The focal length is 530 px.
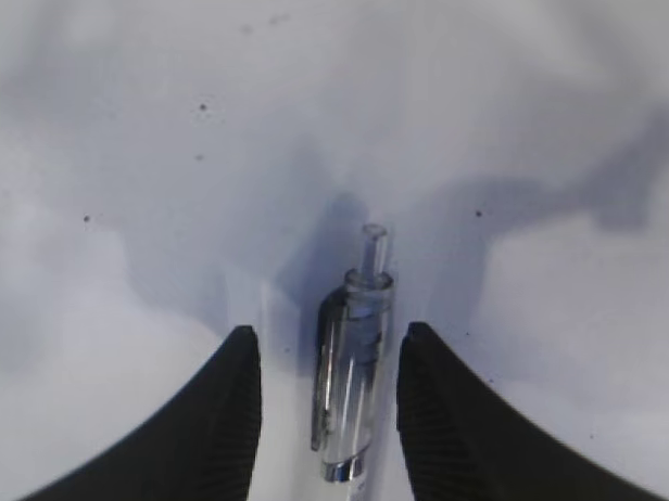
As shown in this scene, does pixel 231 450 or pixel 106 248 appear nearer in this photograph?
pixel 231 450

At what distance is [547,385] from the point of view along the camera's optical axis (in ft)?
0.430

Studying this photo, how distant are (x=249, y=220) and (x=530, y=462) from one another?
75mm

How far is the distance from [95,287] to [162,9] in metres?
0.066

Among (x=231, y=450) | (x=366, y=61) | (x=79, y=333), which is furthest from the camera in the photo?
(x=79, y=333)

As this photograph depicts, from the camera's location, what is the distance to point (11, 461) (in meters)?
0.149

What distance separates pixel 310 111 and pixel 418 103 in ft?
0.074

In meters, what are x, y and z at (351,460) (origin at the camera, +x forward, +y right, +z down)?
(0.130, 0.004, 0.050)

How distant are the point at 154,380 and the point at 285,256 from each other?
48 millimetres

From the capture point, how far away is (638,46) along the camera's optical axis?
10.4cm

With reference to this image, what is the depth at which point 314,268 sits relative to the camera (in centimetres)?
12.3

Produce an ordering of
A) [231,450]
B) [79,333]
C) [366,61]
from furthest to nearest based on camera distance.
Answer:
[79,333]
[366,61]
[231,450]

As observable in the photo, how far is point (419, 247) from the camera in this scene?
120 millimetres

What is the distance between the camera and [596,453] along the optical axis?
0.137 metres

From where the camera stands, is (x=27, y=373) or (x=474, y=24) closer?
(x=474, y=24)

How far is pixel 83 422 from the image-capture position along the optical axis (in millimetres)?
143

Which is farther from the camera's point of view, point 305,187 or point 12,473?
point 12,473

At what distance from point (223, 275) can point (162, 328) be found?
0.021 m

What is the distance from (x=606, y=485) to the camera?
0.065 meters

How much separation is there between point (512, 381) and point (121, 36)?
0.384ft

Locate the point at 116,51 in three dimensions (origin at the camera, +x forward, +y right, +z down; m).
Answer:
(0.109, -0.045, -0.041)

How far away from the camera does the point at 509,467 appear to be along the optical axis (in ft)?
0.227

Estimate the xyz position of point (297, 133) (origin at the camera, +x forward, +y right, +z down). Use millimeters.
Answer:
(113, -8, -25)
